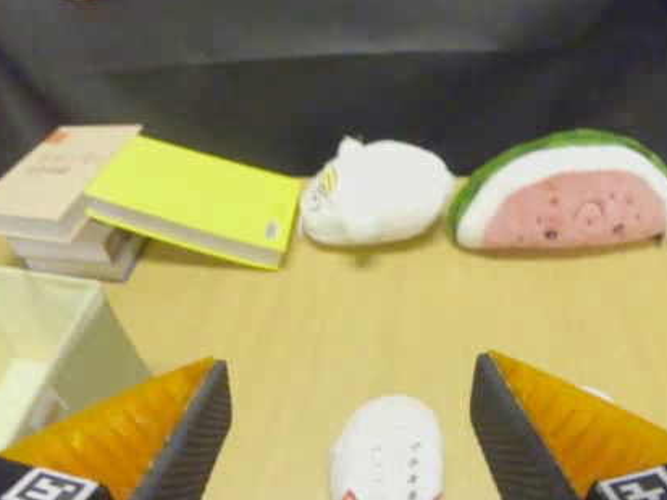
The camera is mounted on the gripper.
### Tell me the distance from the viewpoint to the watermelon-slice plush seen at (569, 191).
55.6 cm

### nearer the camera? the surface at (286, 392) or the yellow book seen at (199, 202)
The surface at (286, 392)

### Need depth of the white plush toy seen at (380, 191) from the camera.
60.8 cm

